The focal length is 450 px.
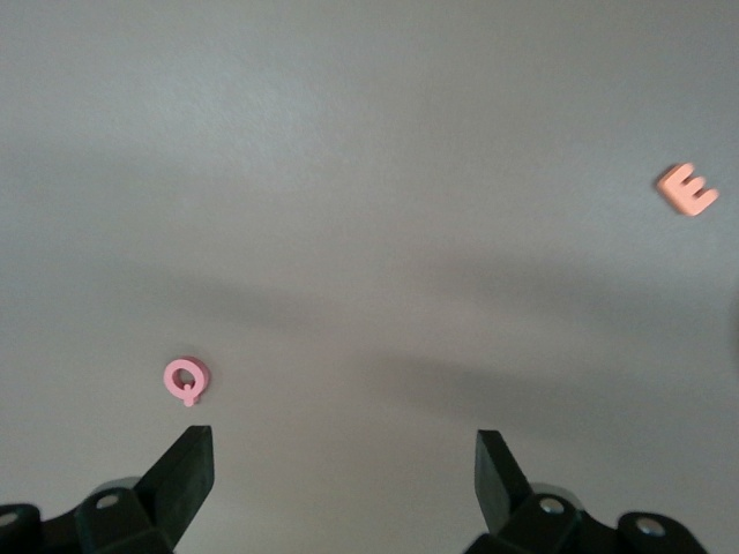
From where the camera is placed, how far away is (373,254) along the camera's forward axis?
318mm

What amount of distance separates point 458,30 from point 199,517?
0.423 m

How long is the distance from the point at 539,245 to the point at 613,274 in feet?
0.180

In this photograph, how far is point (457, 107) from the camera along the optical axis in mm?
294

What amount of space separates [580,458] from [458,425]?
9.5 cm

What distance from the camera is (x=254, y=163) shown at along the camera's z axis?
313 millimetres

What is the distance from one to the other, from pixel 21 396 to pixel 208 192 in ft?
0.787

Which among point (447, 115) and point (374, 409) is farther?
point (374, 409)

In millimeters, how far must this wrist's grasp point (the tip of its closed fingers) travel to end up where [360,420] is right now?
186

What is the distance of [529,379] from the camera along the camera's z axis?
0.326 metres

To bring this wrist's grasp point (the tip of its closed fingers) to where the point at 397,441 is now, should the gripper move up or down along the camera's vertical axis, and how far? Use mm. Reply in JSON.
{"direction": "down", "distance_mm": 61}

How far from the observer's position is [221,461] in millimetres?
363

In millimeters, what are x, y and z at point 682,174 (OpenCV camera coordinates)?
(198, -68, 283)

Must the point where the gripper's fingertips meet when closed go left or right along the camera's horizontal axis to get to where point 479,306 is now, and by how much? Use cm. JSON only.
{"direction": "right", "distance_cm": 8.6}

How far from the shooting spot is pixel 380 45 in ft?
0.952

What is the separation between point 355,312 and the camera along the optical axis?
12.90 inches

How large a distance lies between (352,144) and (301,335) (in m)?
0.142

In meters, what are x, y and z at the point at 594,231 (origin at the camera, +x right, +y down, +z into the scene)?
(0.150, -0.034, 0.302)

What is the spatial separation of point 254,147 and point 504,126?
170 millimetres

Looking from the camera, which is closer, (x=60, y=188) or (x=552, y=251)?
(x=552, y=251)

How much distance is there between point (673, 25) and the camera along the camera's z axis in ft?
0.899

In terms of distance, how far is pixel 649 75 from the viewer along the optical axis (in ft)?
0.919

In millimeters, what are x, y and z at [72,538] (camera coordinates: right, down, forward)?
(-67, 57, 99)

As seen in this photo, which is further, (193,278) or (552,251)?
(193,278)

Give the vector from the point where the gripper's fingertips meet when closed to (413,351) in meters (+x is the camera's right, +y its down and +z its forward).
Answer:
(0.040, -0.011, 0.165)
